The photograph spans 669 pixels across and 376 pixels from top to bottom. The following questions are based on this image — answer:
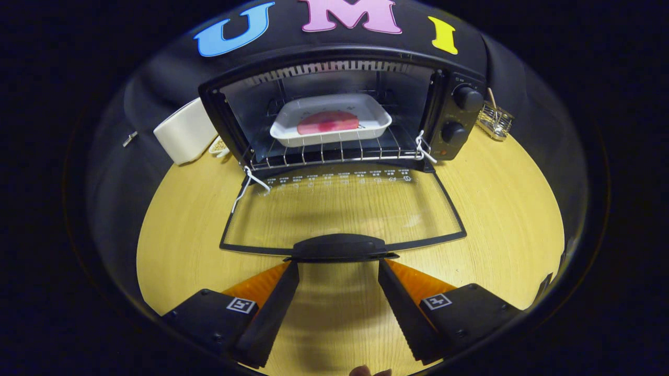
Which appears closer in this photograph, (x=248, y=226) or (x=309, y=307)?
(x=309, y=307)

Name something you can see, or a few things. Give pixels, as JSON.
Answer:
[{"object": "wooden table", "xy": [502, 209]}, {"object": "door handle", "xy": [338, 246]}]

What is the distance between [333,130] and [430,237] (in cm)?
18.1

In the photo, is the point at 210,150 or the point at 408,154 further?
the point at 210,150

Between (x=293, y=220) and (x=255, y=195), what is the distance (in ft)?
0.270

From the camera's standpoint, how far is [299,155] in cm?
19.7

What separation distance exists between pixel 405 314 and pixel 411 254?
0.113 metres

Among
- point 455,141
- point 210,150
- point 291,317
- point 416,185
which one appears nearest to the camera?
point 291,317

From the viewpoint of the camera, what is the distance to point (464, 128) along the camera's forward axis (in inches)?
6.47

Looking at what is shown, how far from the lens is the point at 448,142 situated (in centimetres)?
18.2

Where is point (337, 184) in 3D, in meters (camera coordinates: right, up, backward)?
(-0.002, 0.016, -0.235)

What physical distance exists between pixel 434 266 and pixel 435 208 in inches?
3.42

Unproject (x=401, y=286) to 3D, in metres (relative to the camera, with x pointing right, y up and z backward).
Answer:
(0.042, -0.070, -0.094)

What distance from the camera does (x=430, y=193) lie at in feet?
0.713

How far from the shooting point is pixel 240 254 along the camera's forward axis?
0.599 ft

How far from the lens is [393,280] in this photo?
104 mm

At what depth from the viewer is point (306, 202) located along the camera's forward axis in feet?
0.728

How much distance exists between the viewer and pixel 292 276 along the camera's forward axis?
12.4 centimetres
